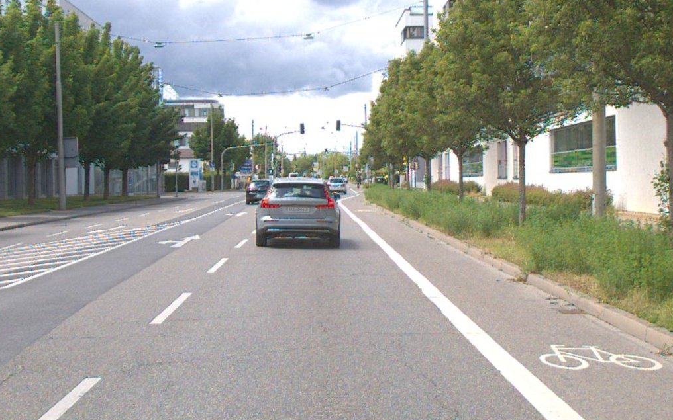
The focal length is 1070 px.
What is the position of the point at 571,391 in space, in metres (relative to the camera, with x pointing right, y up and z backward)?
(1.69, -1.24, -7.72)

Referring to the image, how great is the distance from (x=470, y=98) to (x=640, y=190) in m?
16.1

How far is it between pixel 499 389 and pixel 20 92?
157 feet

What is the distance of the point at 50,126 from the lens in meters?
59.5

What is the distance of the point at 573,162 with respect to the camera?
166 ft

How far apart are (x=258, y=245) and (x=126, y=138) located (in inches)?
2053

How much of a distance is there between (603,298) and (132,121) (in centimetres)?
6605

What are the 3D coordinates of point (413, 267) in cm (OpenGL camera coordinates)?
(127, -92, -1782)

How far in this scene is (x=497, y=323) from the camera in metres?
11.1

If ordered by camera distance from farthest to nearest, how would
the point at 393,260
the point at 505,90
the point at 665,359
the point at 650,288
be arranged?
the point at 505,90
the point at 393,260
the point at 650,288
the point at 665,359

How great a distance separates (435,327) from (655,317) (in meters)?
2.18

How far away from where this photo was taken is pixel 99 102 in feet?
213

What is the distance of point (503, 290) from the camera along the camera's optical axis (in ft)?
47.4

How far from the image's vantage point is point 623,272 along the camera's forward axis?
1261 centimetres

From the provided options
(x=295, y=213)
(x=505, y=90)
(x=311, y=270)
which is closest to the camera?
(x=311, y=270)

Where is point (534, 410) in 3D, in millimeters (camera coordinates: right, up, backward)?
(1301, -1253, -7081)

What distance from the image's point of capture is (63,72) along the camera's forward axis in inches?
2361

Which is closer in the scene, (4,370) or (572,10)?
(4,370)

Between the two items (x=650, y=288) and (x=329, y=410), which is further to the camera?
(x=650, y=288)

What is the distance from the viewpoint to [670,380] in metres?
8.15

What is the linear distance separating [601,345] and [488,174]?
216ft

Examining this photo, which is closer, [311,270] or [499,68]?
[311,270]

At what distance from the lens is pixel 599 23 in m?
13.9
